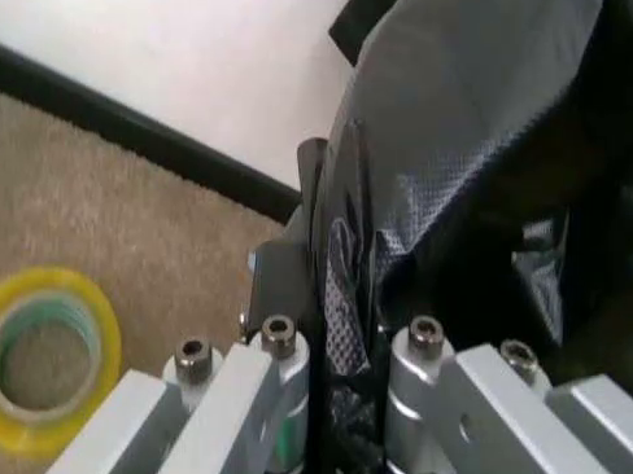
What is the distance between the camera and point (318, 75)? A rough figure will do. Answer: Roughly 44 cm.
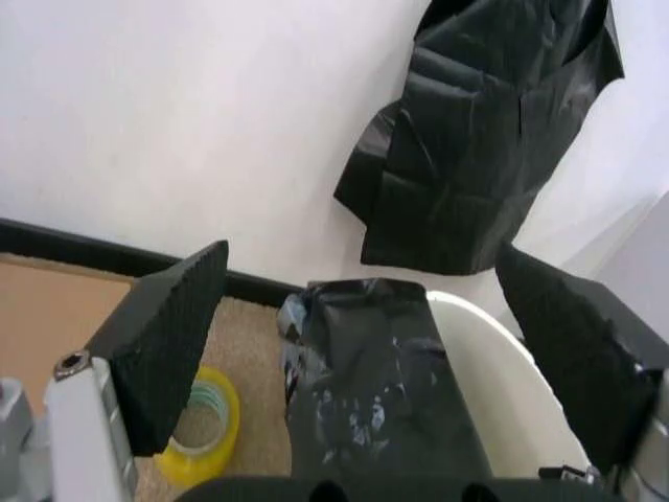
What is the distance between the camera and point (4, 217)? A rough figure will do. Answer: Roughly 56 cm.
